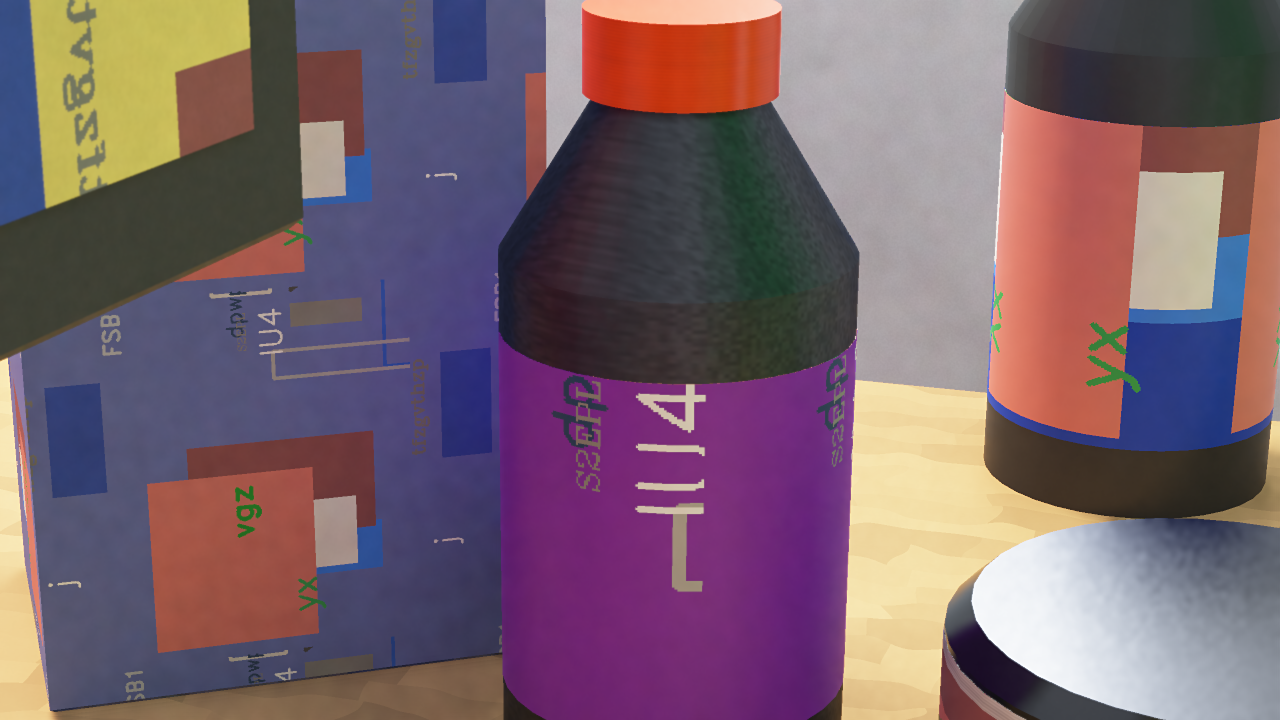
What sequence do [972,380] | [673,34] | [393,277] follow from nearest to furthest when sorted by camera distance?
[673,34], [393,277], [972,380]

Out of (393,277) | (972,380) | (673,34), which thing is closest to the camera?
(673,34)

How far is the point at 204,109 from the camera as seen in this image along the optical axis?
21.7 cm

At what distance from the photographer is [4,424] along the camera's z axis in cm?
53.8

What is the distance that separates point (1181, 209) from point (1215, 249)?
0.01 m

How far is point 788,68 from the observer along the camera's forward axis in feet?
3.01

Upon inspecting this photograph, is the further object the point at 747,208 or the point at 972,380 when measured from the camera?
the point at 972,380

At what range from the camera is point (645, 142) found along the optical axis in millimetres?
346

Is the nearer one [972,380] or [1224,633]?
[1224,633]

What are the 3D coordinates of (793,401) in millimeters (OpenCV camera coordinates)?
(23, 6, 351)

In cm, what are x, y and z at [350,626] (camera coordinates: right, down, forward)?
(-5.1, 4.7, 41.6)

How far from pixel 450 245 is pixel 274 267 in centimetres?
3.0

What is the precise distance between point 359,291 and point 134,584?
0.206 ft

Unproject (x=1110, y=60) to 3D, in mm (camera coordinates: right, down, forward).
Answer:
(92, -59, 463)

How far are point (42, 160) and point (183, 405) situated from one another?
20.1 cm

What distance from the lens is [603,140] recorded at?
35.0 centimetres

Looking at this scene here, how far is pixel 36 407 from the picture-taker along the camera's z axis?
15.21 inches

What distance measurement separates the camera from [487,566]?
16.54 inches

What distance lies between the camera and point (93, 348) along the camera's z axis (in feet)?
1.27

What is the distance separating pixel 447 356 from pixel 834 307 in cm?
8.1

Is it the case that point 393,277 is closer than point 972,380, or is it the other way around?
point 393,277

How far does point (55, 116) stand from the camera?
0.646 feet

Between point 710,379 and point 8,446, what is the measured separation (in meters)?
0.23
